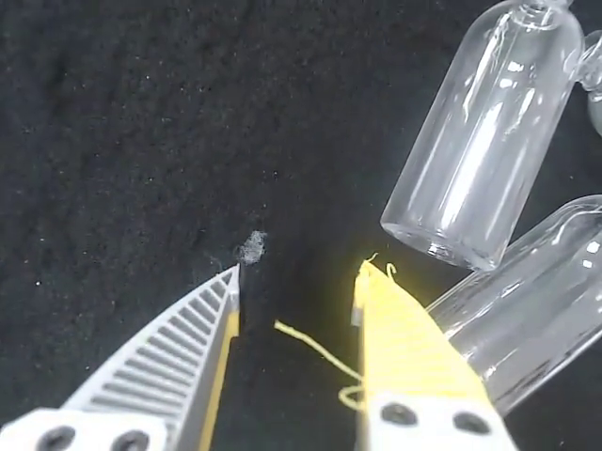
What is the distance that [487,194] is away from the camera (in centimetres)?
13.6

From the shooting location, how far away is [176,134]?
158 millimetres

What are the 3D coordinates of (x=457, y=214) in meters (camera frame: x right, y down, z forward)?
(0.053, -0.001, 0.134)

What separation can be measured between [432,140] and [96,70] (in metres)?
0.121

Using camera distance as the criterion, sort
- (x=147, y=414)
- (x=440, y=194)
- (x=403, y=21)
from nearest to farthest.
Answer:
(x=147, y=414)
(x=440, y=194)
(x=403, y=21)

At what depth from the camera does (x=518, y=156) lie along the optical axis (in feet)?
0.455

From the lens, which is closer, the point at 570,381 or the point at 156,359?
the point at 156,359

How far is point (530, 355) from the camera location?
0.462 feet

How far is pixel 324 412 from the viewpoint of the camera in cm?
16.2

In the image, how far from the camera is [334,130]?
6.53 inches

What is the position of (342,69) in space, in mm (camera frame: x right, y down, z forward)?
(21, -59, 168)

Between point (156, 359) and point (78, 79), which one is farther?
point (78, 79)

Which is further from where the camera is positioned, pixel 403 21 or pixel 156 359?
pixel 403 21

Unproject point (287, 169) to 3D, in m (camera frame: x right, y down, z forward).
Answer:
(-0.001, -0.019, 0.163)

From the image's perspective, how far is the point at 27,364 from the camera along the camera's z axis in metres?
0.148

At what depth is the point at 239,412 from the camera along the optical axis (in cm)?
15.7

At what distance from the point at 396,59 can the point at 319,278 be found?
9.2 centimetres

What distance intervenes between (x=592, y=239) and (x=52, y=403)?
19.5 centimetres

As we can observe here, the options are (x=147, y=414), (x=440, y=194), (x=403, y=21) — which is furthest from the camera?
(x=403, y=21)

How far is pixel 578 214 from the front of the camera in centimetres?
15.3

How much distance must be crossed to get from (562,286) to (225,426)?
128 millimetres

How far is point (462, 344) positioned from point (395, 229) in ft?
0.153
